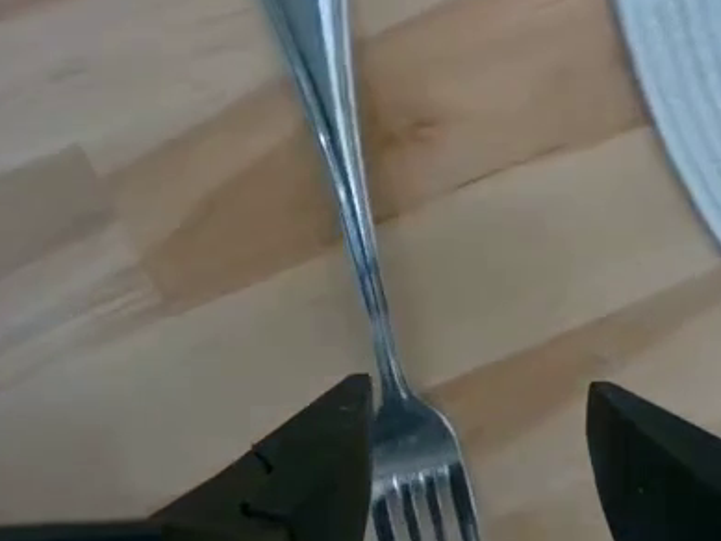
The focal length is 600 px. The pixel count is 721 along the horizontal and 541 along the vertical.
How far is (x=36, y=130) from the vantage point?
0.142m

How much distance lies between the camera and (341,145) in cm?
14.0

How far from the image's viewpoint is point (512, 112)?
0.143 meters

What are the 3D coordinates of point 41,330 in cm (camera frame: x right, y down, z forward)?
(-7.6, 1.5, 15.4)

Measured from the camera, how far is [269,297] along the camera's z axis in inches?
6.01

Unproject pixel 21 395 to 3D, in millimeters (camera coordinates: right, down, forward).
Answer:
(-83, 31, 157)

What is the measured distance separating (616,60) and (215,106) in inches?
3.73

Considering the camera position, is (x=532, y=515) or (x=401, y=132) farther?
(x=532, y=515)

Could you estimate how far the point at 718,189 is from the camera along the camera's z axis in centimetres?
14.6

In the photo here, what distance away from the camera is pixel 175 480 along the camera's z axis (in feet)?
0.540

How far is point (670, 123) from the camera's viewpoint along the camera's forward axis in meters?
0.143

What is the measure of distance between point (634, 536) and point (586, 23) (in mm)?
114

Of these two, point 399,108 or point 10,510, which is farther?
point 10,510

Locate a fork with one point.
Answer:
(366, 278)

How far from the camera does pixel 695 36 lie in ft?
0.451

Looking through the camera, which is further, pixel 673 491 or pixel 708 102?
pixel 708 102

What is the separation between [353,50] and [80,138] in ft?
0.210

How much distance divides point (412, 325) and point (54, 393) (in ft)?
0.298
